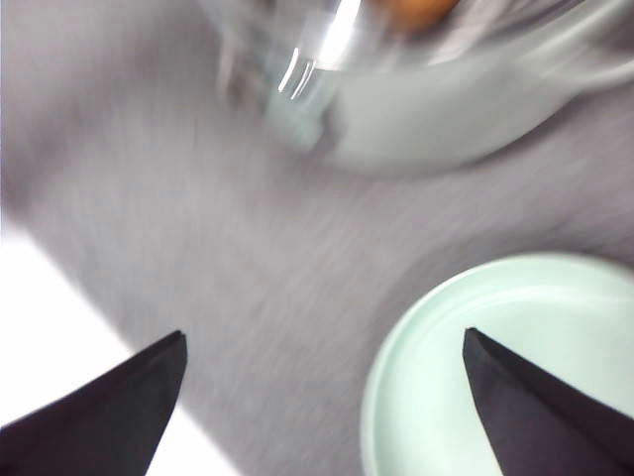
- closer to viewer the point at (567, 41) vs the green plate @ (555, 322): the point at (567, 41)
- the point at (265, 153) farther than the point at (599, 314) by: 79 mm
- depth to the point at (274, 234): 327 mm
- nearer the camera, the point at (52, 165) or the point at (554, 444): the point at (554, 444)
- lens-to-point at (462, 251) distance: 295 mm
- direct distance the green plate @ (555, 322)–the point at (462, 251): 68 mm
